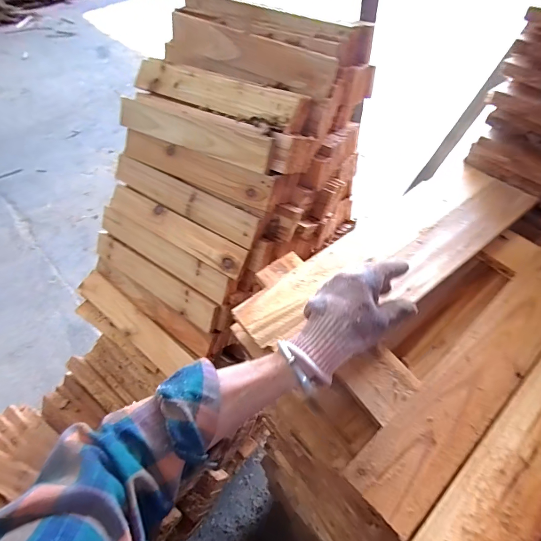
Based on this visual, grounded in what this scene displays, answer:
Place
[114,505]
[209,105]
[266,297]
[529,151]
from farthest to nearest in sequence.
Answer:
[209,105]
[529,151]
[266,297]
[114,505]

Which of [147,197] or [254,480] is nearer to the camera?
[147,197]

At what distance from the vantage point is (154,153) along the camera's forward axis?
0.852m

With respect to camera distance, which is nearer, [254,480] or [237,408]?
[237,408]

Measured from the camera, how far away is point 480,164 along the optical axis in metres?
0.609

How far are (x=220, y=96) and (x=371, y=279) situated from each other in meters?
0.615

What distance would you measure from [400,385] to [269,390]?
177 millimetres

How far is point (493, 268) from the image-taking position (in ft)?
1.719

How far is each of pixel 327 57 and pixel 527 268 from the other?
0.508m

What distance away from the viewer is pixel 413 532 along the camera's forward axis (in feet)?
1.019

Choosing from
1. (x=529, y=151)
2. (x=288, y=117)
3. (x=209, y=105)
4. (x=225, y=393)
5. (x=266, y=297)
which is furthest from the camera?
(x=209, y=105)

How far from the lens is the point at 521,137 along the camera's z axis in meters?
0.550

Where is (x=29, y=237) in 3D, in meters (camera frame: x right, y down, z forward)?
(-1.631, -0.222, 2.363)

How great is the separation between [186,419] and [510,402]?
1.108ft

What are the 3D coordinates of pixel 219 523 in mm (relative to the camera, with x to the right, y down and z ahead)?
(-206, 1023, 1408)

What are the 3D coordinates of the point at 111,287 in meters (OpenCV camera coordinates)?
(-0.465, 0.049, 1.017)

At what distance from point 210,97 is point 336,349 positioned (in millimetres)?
680

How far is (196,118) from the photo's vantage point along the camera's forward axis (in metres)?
0.787

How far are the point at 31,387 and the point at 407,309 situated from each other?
201.5 centimetres

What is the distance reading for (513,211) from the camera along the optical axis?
1.798 feet

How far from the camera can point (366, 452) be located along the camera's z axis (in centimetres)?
35.2

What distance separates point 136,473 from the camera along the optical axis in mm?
256

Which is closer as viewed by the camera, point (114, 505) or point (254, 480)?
point (114, 505)
